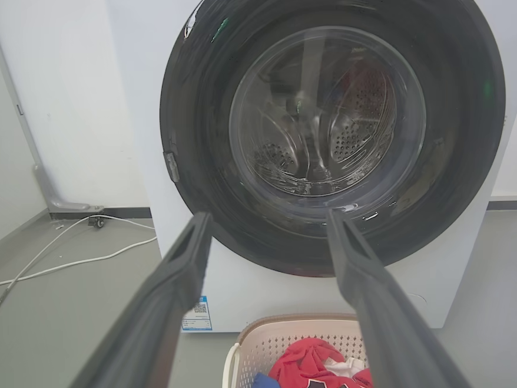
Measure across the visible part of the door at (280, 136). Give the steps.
Real size ≈ 48.7 cm
Endpoints: (161, 136), (500, 136)
Apparent size = 500 - 161 = 339 px
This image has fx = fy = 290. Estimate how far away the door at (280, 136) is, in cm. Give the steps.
Depth = focal length * real size / apparent size = 290 * 48.7 / 339 = 41.7 cm
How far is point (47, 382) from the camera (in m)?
0.592
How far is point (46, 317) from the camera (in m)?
0.753
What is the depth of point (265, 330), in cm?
54.5
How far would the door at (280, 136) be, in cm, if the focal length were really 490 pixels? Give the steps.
Depth = focal length * real size / apparent size = 490 * 48.7 / 339 = 70.4 cm
